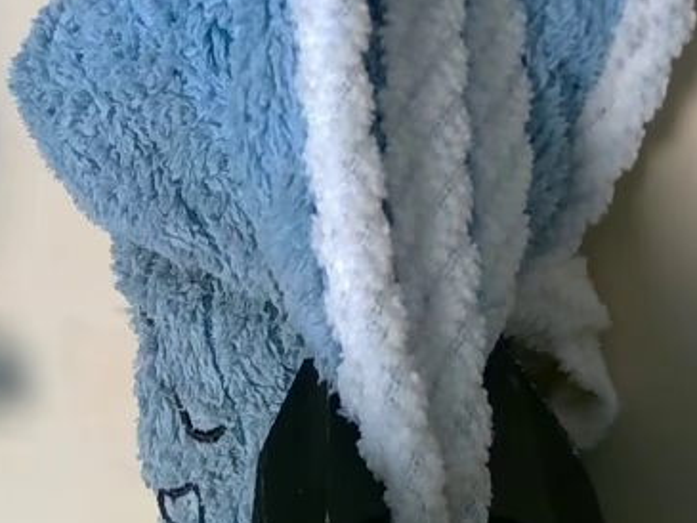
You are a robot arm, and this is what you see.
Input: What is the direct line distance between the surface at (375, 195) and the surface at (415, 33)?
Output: 20 millimetres
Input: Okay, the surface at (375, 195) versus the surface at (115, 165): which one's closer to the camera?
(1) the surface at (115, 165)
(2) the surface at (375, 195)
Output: 2
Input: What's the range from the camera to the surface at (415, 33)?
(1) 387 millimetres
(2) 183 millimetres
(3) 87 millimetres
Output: 3
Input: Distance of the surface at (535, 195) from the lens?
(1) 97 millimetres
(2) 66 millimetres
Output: 1
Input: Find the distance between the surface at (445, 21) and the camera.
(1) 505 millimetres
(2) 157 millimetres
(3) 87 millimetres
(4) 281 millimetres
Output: 3
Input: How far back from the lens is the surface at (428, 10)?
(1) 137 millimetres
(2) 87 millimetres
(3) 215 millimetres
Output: 2
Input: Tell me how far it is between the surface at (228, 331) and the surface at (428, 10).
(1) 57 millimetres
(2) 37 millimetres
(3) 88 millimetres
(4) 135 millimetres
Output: 1
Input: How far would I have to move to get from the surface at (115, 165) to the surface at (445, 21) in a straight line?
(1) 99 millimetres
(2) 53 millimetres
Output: 2
